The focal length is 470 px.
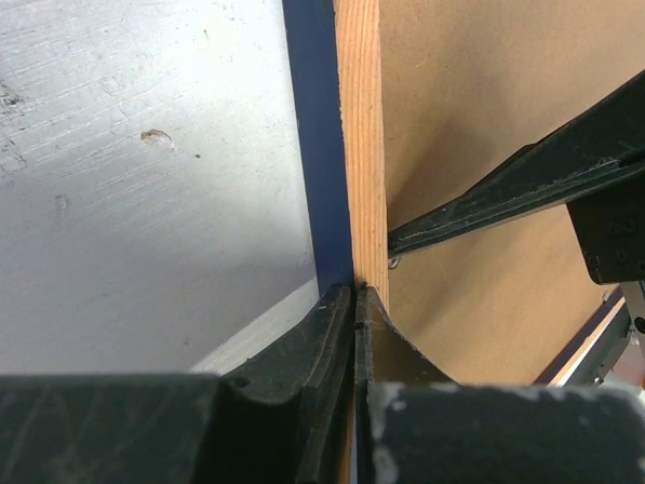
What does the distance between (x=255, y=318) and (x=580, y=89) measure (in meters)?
0.201

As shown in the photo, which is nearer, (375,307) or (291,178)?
(375,307)

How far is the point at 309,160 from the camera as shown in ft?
0.447

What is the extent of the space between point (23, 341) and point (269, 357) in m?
0.058

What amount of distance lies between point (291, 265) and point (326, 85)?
5.8 centimetres

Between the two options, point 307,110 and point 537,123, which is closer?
point 307,110

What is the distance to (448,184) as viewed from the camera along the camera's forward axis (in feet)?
0.594

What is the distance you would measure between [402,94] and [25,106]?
0.330ft

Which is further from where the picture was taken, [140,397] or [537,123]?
[537,123]

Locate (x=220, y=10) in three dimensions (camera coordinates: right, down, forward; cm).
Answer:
(-2.3, -5.3, 10.9)

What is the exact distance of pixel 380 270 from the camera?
5.84 inches

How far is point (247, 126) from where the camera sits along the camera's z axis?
0.124 metres

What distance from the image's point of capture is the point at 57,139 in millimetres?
98

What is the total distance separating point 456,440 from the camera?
30 mm

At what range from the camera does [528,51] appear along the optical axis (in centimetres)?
18.6

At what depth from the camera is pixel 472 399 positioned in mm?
32

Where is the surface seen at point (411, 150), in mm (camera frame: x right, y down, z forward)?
(31, -32, 160)

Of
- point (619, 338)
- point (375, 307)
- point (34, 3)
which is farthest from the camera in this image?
point (619, 338)

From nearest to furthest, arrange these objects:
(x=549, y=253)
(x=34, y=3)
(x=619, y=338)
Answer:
(x=34, y=3) < (x=549, y=253) < (x=619, y=338)

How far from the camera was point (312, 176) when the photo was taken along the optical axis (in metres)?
0.138

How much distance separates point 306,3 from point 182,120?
0.135ft

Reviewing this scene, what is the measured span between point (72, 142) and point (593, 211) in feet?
0.532

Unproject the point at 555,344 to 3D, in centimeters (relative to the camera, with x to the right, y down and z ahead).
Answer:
(18.3, 8.0, 35.0)
